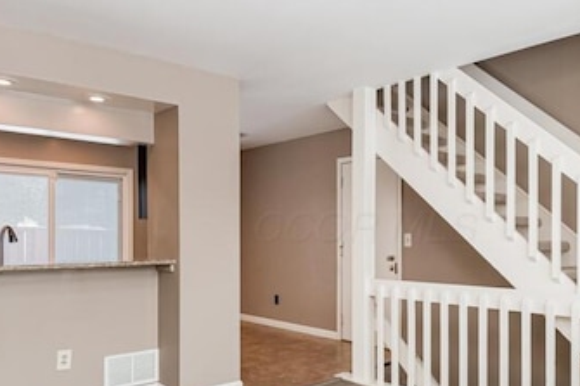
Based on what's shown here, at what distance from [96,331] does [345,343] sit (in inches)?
106

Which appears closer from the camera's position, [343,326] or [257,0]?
[257,0]

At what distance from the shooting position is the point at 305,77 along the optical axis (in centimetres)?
406

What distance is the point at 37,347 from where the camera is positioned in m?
3.60

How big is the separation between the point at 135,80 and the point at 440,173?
6.97 ft

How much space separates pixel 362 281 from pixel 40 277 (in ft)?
7.23

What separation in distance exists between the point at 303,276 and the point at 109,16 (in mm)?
3957

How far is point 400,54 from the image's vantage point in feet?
11.5

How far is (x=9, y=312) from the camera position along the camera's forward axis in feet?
11.6

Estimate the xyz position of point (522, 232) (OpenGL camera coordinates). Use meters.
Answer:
(1.59, -0.27, -3.51)

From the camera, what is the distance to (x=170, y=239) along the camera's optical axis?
3.91 meters

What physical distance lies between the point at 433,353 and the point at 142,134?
320 cm

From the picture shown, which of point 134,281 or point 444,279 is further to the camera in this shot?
point 444,279

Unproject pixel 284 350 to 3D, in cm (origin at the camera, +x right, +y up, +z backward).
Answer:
(-3, -159, -541)

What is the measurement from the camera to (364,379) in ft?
13.4

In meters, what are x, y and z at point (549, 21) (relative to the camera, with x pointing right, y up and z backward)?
(1.43, 0.94, -2.86)

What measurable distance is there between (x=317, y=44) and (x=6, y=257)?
4341 millimetres

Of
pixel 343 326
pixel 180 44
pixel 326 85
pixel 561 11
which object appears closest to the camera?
pixel 561 11

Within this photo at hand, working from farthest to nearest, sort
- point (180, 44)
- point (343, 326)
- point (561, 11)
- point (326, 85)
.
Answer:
point (343, 326) > point (326, 85) > point (180, 44) > point (561, 11)

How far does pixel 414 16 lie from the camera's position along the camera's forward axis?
2.90m

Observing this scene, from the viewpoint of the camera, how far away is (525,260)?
10.3 feet

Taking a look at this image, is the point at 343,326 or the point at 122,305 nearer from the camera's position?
the point at 122,305

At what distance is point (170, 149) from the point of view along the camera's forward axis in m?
3.96
